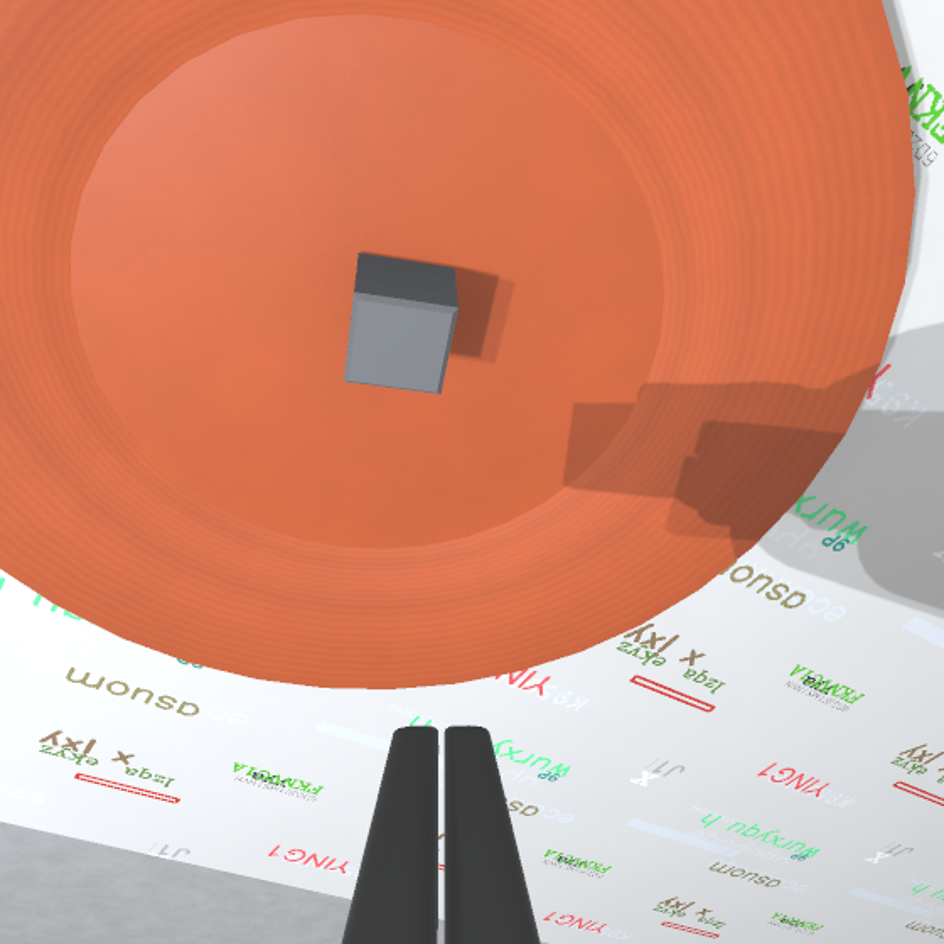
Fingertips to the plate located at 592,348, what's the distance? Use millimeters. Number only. 123
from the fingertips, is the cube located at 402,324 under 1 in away no
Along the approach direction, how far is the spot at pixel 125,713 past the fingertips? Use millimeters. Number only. 111
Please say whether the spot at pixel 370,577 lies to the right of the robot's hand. no
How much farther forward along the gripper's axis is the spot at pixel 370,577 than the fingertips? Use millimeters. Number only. 109
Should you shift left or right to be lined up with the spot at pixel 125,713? left
